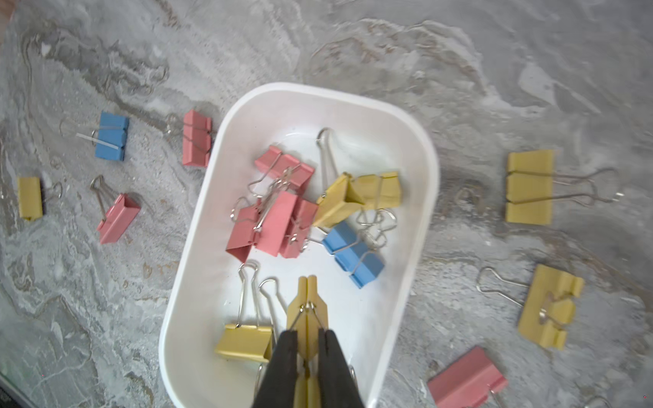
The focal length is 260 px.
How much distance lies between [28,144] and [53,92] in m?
0.08

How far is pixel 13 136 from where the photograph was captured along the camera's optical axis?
0.34 m

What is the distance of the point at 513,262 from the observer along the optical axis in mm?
213

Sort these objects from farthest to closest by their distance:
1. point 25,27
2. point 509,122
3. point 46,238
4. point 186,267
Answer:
point 25,27, point 46,238, point 509,122, point 186,267

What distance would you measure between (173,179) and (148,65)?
14.1 centimetres

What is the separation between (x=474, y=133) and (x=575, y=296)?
0.13 meters

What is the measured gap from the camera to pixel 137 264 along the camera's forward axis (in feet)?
0.92

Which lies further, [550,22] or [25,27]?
[25,27]

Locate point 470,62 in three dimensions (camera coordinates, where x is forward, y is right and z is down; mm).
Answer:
(226, 122, -113)

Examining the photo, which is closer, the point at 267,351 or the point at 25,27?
the point at 267,351

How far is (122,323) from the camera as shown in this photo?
28.1 cm

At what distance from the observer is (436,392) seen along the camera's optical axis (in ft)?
0.69

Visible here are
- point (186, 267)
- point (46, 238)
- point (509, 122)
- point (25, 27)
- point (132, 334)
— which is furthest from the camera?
point (25, 27)

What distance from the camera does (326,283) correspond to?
0.24 meters

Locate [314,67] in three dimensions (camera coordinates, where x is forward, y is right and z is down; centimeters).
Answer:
(25.4, -1.3, -12.7)

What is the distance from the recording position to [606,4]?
0.21m

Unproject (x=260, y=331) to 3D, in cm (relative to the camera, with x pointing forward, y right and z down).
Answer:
(23.6, -6.2, 10.9)

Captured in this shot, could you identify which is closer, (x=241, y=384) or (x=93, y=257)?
(x=241, y=384)

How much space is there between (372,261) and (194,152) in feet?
0.65

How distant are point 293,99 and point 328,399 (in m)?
0.18

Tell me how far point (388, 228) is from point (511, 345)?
12.1 centimetres

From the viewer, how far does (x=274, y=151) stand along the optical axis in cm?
24.3

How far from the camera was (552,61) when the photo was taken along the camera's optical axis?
214 millimetres
